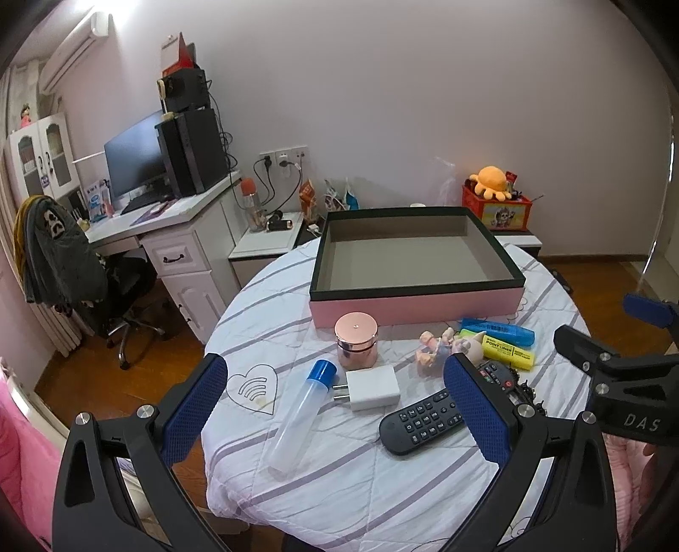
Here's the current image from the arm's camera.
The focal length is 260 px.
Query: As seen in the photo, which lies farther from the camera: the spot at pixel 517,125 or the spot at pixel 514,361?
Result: spot at pixel 517,125
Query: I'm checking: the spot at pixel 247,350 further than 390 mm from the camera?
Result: no
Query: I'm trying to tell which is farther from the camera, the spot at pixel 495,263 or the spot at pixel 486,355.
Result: spot at pixel 495,263
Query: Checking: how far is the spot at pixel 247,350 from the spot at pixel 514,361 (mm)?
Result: 323
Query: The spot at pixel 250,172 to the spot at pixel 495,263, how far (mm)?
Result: 1218
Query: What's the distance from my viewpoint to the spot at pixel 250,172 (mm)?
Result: 1216
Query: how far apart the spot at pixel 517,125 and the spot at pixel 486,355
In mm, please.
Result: 1354
